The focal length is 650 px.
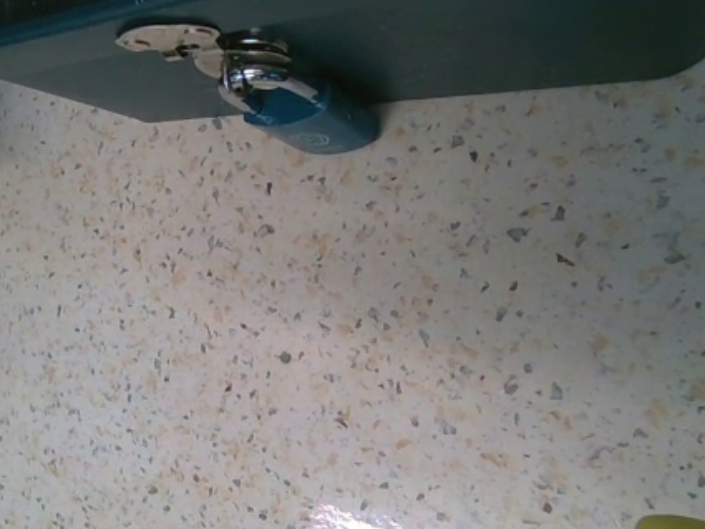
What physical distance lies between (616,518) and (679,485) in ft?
0.047

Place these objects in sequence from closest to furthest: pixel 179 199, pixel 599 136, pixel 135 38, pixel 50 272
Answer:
pixel 135 38 < pixel 599 136 < pixel 179 199 < pixel 50 272

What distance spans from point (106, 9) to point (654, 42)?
96mm

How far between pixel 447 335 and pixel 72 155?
0.156 m

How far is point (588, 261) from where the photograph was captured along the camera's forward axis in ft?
0.469

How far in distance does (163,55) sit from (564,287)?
97mm

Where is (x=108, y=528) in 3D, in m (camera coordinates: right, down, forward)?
(-0.085, 0.092, 0.214)

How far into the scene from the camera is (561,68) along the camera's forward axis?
13.6 centimetres

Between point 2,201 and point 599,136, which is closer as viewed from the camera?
point 599,136

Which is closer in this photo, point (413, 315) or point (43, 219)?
point (413, 315)

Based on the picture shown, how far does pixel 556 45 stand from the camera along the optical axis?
0.404 ft

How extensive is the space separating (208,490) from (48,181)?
0.432ft

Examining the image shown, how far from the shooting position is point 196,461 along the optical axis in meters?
0.195

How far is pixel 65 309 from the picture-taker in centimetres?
23.0

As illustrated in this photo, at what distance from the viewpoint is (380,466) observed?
16.4cm

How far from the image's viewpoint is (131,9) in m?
0.111

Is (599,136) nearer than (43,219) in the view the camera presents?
Yes

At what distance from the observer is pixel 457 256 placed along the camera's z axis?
158 millimetres

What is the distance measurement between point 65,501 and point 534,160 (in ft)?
0.651

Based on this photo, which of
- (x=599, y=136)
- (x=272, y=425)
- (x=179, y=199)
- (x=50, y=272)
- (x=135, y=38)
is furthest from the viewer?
(x=50, y=272)

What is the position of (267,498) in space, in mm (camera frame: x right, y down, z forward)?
(-24, 67, 181)

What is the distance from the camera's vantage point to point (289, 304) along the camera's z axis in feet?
0.593

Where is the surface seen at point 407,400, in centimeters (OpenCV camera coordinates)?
(1.3, 3.4, 16.2)
